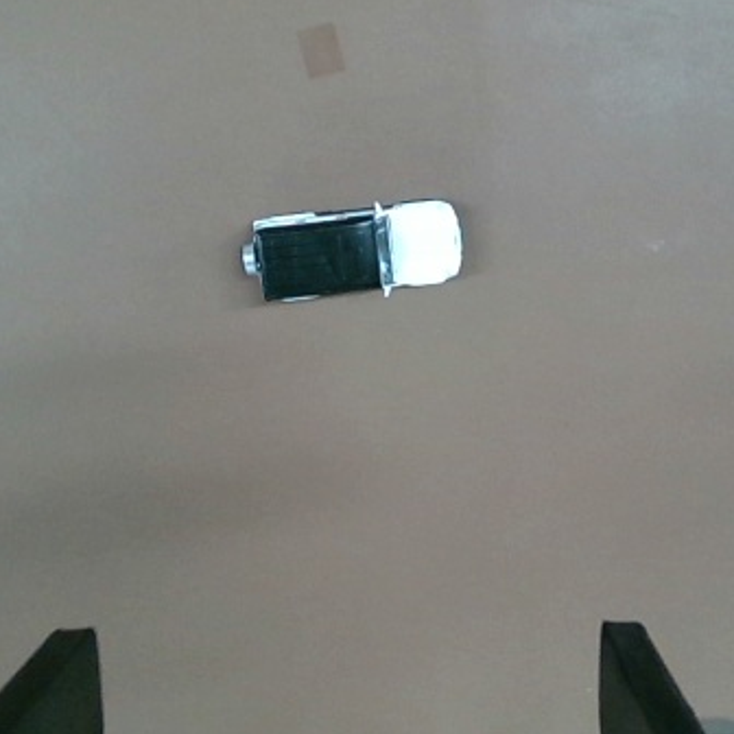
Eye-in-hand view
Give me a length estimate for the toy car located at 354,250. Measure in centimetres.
13.4
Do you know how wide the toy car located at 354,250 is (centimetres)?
4.9
